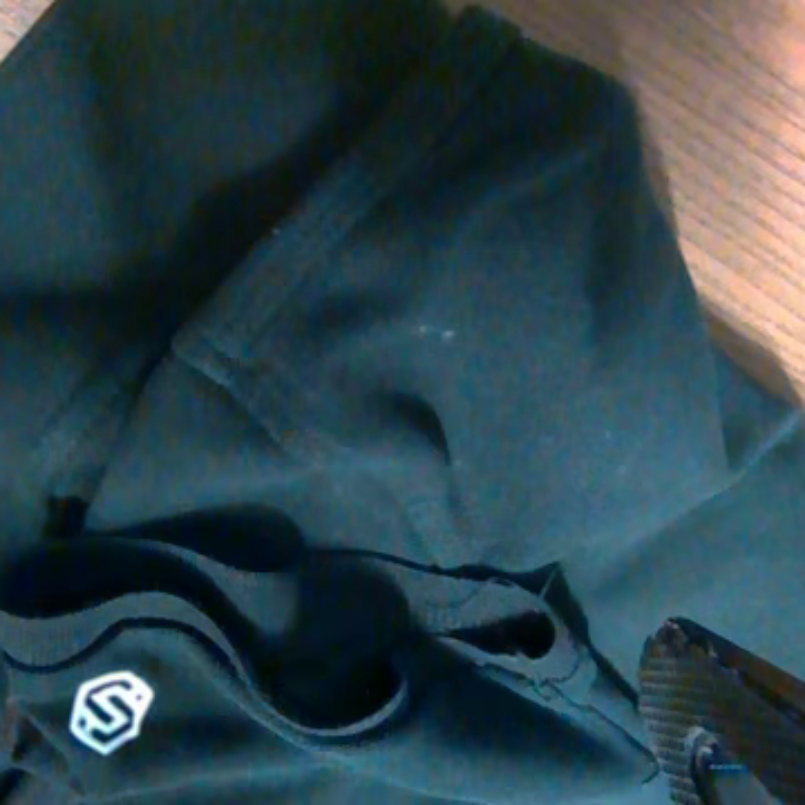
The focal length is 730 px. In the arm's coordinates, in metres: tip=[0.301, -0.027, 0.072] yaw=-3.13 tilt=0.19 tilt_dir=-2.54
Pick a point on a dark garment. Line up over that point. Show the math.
Dark garment: pixel (242, 367)
Where the gripper would land: (272, 453)
Gap right in the image ~ -0.006 m
Gap up in the image ~ 0.018 m
Image right, in the arm's axes = (cos(yaw), sin(yaw)) = (cos(-3.13), sin(-3.13)) = (-1.000, -0.012)
Image up, in the arm's axes = (-sin(yaw), cos(yaw)) = (0.012, -1.000)
Move = gap right * image right + gap up * image up = -0.006 * (-1.000, -0.012) + 0.018 * (0.012, -1.000) = (0.006, -0.018) m
New position = tip + move = (0.301, -0.027) + (0.006, -0.018) = (0.307, -0.045) m
Length of the move = sqrt(0.006**2 + (-0.018)**2) = 0.019 m
Already lined up (within 0.02 m)? 0.019 < 0.02, so yes
